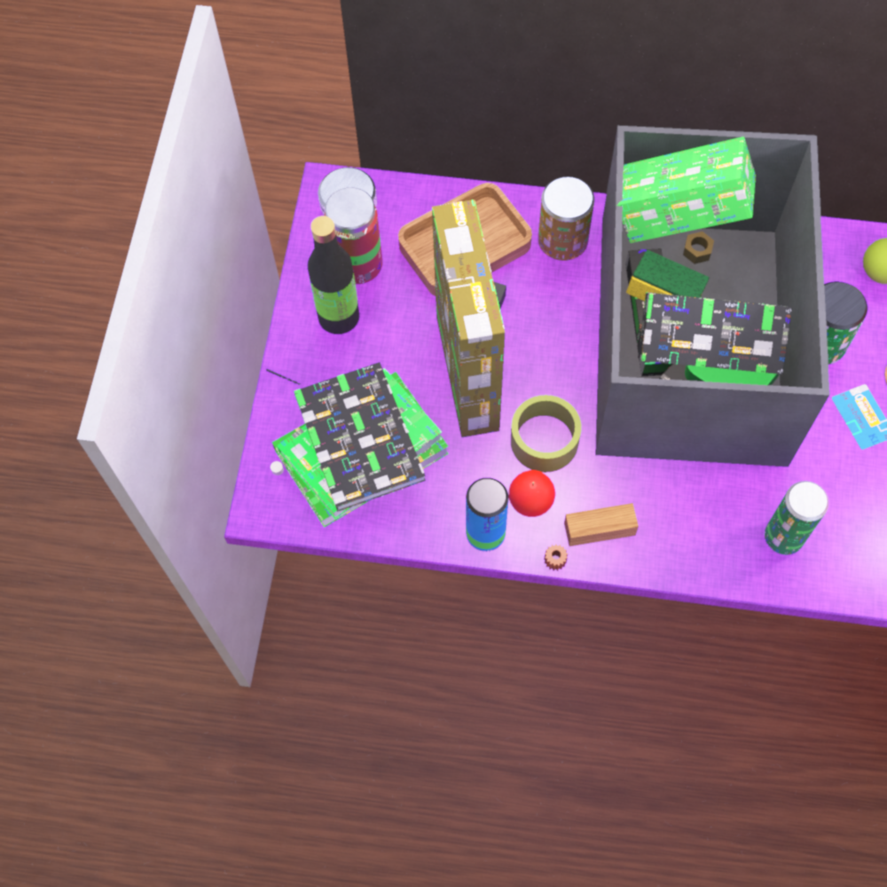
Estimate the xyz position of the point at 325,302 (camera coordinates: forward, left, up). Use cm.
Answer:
(178.3, 16.1, 19.2)

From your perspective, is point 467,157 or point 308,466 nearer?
point 308,466

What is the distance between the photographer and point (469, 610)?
257.7 centimetres

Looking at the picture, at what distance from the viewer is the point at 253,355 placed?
2.206m

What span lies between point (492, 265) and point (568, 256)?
0.110 m

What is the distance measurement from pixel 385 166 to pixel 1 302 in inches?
37.07

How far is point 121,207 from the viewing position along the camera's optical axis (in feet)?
9.761

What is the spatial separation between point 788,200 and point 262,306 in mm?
888

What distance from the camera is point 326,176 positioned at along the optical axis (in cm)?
193.3

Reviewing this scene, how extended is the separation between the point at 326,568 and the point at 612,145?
3.232 feet

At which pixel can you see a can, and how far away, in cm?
(796, 517), 160.3 cm

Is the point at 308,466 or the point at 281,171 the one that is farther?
the point at 281,171

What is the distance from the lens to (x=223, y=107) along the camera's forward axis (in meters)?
1.837

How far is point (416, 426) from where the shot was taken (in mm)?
1749

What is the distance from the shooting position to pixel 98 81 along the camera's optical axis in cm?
312.2

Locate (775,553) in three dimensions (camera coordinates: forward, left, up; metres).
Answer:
(1.721, -0.435, -0.144)

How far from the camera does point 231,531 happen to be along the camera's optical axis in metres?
1.745

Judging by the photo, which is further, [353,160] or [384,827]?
[353,160]
